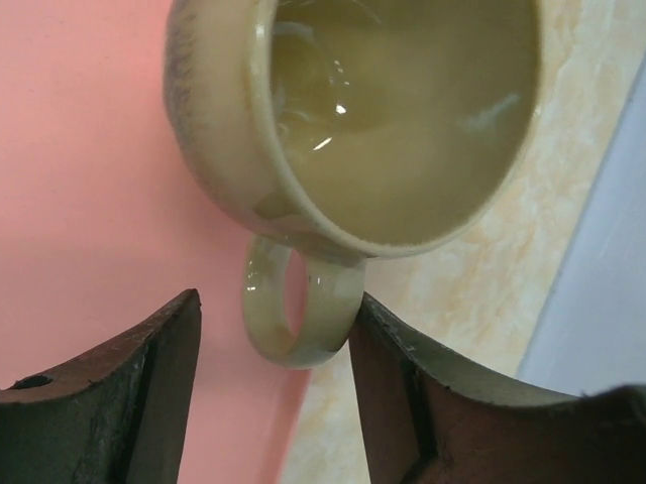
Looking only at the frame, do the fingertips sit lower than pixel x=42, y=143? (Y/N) Y
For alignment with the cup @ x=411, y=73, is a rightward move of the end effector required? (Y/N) Y
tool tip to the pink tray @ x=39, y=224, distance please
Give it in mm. 87 mm
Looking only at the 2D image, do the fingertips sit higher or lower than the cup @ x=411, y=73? lower
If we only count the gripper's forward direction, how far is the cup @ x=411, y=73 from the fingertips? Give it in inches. 2.4 in
